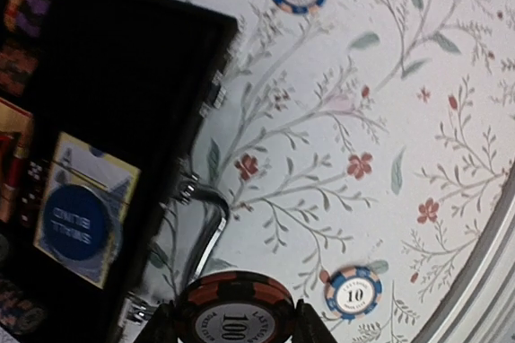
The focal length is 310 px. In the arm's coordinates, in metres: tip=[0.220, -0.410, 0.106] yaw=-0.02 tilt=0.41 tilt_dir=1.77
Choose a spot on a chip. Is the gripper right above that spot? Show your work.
Chip: pixel (233, 315)
Where the gripper would land: (235, 318)
Offset right in the picture ≈ 0.000 m
Offset up in the picture ≈ 0.006 m
Picture right, in the arm's axes = (cos(yaw), sin(yaw)) = (cos(-0.02), sin(-0.02)) = (1.000, -0.020)
Picture up, in the arm's axes = (-sin(yaw), cos(yaw)) = (0.020, 1.000)
Move = offset right × picture right + offset up × picture up = 0.000 × (1.000, -0.020) + 0.006 × (0.020, 1.000) = (0.000, 0.006) m
New position = tip + move = (0.220, -0.410) + (0.000, 0.006) = (0.220, -0.404) m
Distance to move = √(0.000² + 0.006²) = 0.006 m
Lined up (within 0.02 m)? 0.006 < 0.02, so yes
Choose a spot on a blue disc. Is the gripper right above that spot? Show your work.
Blue disc: pixel (76, 221)
Where the gripper would land: (235, 318)
Offset right in the picture ≈ -0.104 m
Offset up in the picture ≈ 0.014 m
Picture right, in the arm's axes = (cos(yaw), sin(yaw)) = (cos(-0.02), sin(-0.02)) = (1.000, -0.020)
Picture up, in the arm's axes = (-sin(yaw), cos(yaw)) = (0.020, 1.000)
Move = offset right × picture right + offset up × picture up = -0.104 × (1.000, -0.020) + 0.014 × (0.020, 1.000) = (-0.104, 0.016) m
New position = tip + move = (0.220, -0.410) + (-0.104, 0.016) = (0.116, -0.394) m
Distance to move = √((-0.104)² + 0.016²) = 0.105 m
Lined up (within 0.02 m)? 0.105 ≥ 0.02, so no
